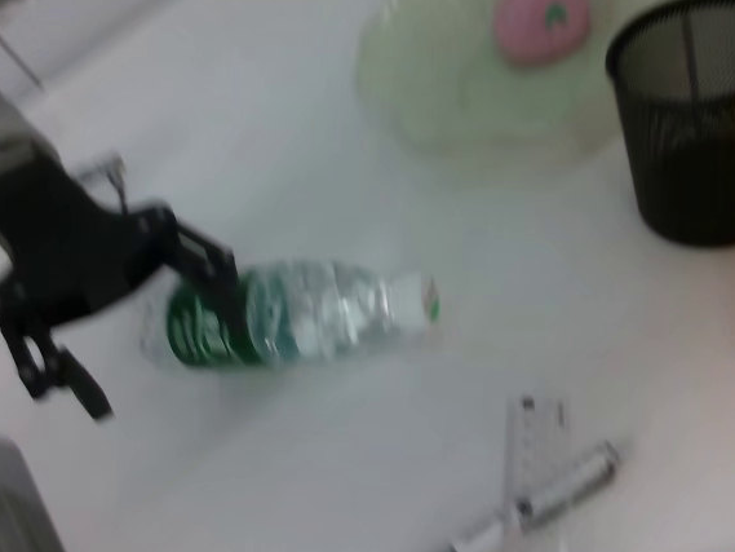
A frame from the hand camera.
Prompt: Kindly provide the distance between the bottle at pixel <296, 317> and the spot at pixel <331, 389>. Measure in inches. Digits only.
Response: 1.9

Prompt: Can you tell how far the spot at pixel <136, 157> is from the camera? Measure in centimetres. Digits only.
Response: 69.6

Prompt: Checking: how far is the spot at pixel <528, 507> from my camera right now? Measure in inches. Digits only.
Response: 13.7

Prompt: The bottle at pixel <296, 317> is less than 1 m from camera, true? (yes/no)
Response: Yes

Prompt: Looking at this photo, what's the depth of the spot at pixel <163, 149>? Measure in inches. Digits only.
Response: 27.0

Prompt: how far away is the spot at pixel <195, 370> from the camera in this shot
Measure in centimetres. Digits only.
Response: 49.5

